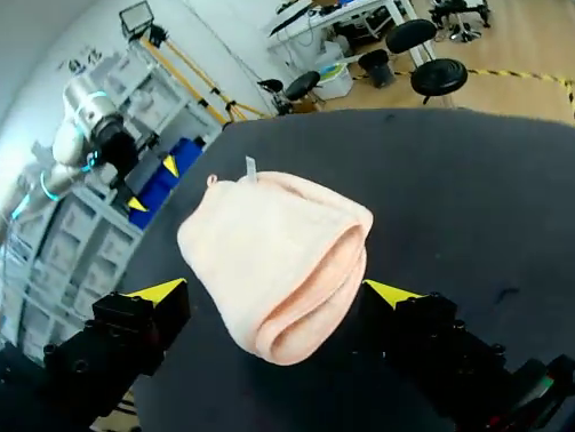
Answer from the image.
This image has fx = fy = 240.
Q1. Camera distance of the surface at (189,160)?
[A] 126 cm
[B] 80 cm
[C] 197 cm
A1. [C] 197 cm

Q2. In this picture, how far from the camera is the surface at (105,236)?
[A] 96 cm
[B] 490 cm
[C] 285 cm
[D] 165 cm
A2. [D] 165 cm

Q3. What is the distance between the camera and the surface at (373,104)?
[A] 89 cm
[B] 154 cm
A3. [B] 154 cm

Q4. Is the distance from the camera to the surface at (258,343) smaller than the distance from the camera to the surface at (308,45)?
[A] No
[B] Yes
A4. [B] Yes

